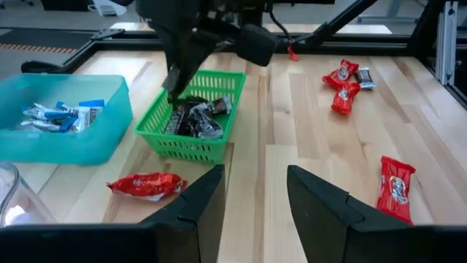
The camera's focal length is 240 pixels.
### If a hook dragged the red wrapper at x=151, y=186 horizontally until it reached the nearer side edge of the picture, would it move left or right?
left

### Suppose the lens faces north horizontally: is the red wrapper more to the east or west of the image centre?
west

